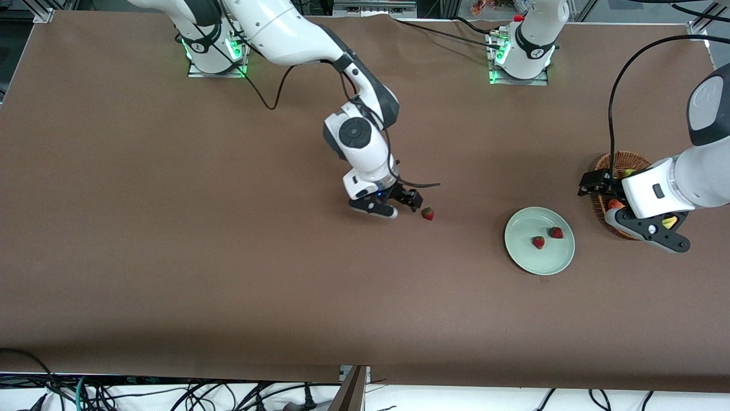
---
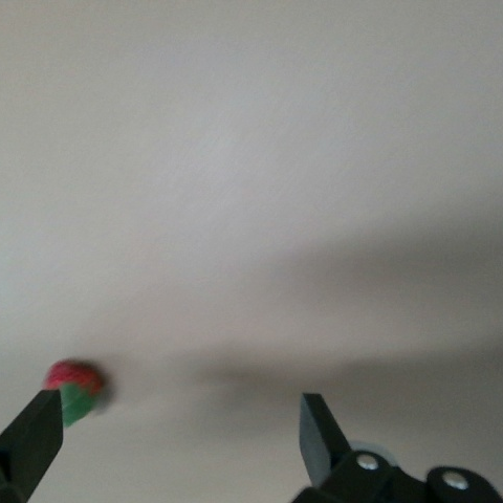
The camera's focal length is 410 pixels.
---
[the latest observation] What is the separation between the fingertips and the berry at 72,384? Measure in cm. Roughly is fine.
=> 10 cm
